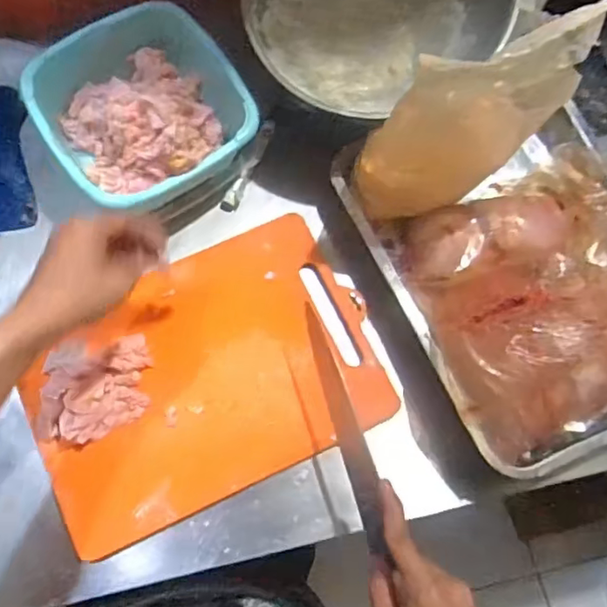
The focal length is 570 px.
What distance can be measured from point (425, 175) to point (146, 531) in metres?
0.435

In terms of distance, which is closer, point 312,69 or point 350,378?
point 350,378

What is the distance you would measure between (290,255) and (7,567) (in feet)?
1.395

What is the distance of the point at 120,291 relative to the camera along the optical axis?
441 millimetres

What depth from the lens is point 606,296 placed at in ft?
1.748

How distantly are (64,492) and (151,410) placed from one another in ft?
0.374

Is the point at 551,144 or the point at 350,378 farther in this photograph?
the point at 551,144

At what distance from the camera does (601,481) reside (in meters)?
1.426

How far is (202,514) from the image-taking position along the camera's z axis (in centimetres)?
55.1

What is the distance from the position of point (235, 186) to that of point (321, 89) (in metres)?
0.148

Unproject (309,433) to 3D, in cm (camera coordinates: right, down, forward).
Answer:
(0.4, 13.3, 58.3)

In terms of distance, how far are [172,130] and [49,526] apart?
16.47 inches

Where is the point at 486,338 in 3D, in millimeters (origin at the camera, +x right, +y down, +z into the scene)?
(161, 33, 531)

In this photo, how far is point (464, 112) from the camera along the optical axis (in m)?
0.495

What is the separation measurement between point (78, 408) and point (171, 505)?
13.2 cm

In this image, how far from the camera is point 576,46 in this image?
1.606ft

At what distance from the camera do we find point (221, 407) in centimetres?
57.9

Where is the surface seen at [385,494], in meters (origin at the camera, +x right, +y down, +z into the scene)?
(0.068, 0.161, 0.484)

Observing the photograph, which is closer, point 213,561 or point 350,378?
point 213,561

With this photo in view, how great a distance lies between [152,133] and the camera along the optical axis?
23.52 inches

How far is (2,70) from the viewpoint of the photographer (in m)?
0.650
